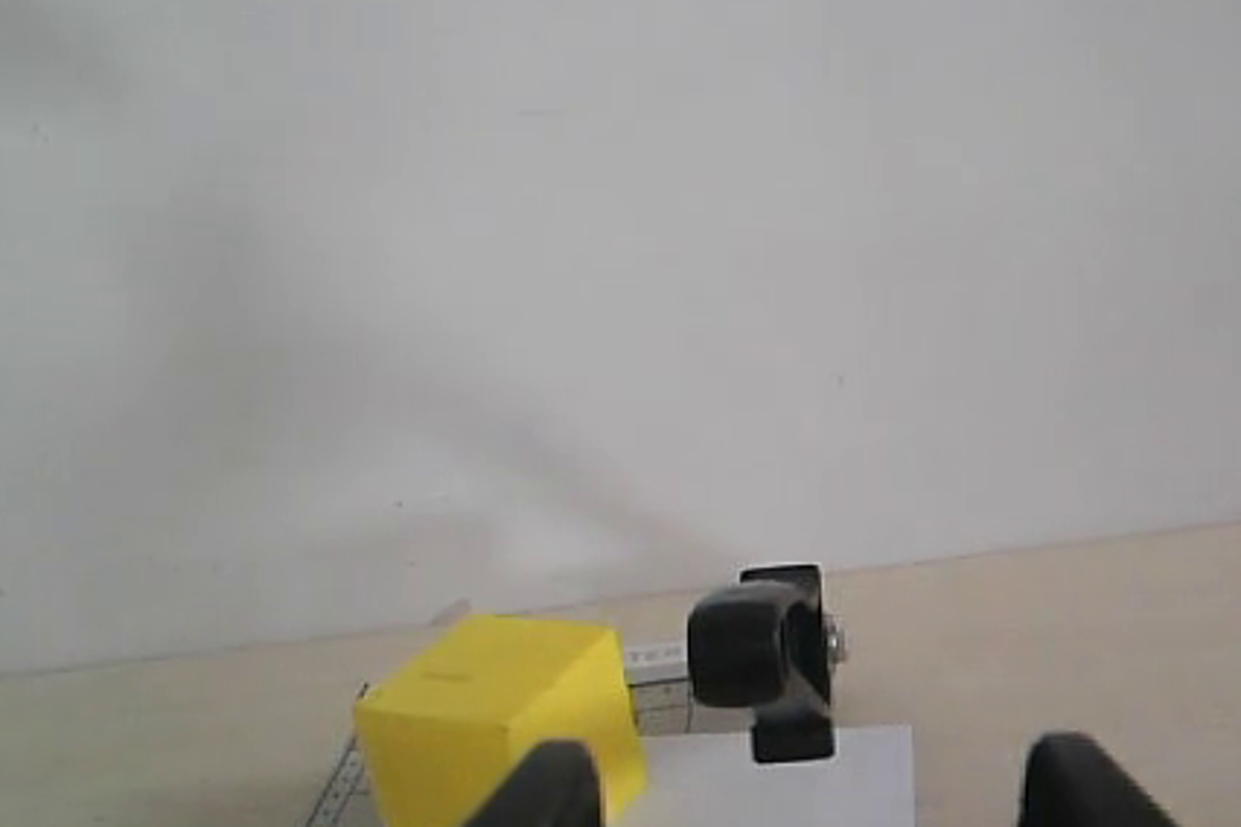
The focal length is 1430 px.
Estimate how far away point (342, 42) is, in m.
0.61
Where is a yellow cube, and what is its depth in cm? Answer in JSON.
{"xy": [502, 688], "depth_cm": 44.5}
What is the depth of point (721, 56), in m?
0.61
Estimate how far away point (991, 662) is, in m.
0.62
